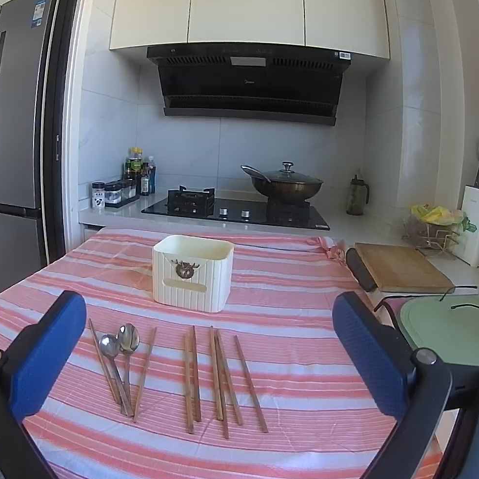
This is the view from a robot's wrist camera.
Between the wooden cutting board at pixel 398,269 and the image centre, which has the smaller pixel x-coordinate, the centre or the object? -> the centre
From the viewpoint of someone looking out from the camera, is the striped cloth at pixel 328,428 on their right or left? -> right
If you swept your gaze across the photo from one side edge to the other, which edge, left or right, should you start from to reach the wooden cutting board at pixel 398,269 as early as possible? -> right
